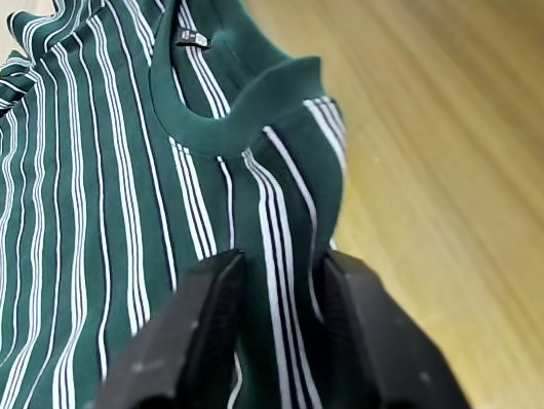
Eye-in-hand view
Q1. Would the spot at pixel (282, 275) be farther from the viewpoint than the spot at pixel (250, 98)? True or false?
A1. false

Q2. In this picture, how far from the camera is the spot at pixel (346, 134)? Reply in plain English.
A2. The scene depth at the spot at pixel (346, 134) is 4in.

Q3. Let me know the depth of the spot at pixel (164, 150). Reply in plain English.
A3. The estimated depth of the spot at pixel (164, 150) from the camera is 6in.

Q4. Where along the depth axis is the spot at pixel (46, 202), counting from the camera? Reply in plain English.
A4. The depth of the spot at pixel (46, 202) is 7in.

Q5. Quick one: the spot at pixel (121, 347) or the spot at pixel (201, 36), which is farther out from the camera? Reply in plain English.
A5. Of the spot at pixel (201, 36) and the spot at pixel (121, 347), the one farther from the camera is the spot at pixel (201, 36).

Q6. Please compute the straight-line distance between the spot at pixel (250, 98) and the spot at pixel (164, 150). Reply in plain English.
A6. As the crow flies, the spot at pixel (250, 98) to the spot at pixel (164, 150) is 2in.

